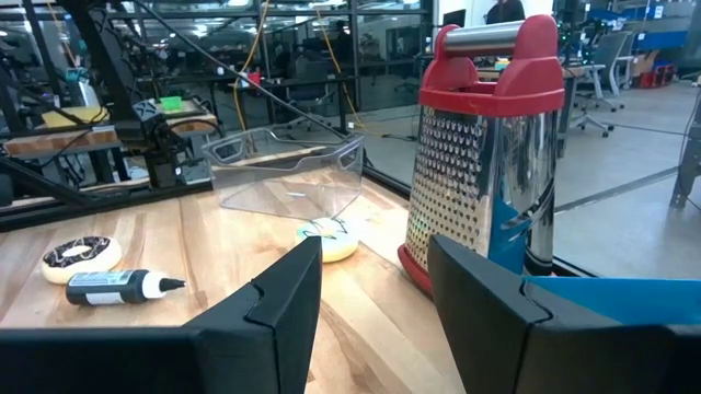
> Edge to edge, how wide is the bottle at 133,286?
Approximately 3.3 cm
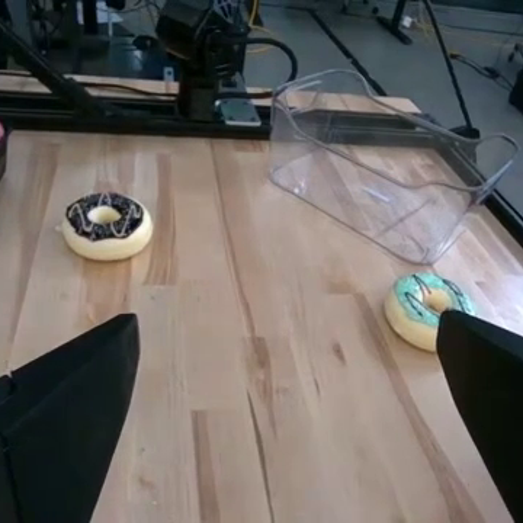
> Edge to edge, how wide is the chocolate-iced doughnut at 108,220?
Approximately 8.0 cm
